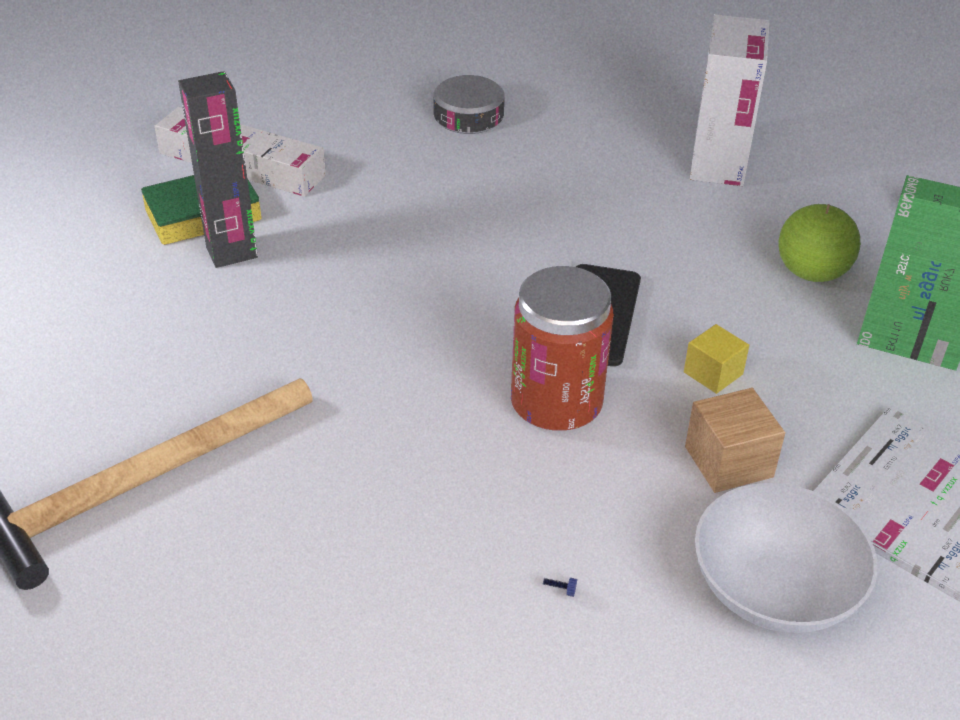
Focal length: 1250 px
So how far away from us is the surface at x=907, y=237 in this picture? 1116 mm
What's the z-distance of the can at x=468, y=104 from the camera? 1462 mm
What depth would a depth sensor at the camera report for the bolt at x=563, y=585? 984 mm
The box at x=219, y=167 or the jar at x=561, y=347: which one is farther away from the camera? the box
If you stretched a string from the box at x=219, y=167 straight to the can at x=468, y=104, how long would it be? 366 mm
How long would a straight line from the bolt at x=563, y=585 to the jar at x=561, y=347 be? 198 mm
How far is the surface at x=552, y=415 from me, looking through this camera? 1100 mm
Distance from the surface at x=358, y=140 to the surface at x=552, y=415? 521 mm
